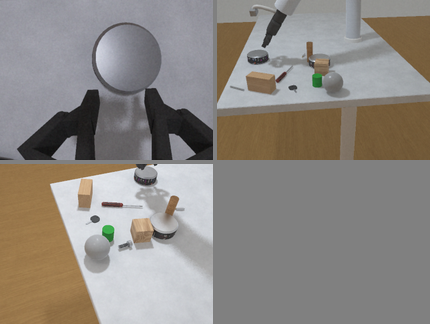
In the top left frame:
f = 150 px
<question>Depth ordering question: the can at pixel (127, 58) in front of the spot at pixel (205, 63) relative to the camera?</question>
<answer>Yes.</answer>
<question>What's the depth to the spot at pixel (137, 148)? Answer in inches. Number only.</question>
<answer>8.1</answer>
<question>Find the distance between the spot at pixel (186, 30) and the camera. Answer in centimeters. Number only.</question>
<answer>21.1</answer>
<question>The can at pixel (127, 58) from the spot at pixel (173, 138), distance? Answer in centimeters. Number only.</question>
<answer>14.5</answer>
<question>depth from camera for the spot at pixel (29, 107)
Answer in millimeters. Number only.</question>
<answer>193</answer>
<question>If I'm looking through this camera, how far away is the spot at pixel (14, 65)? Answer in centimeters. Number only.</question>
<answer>19.0</answer>
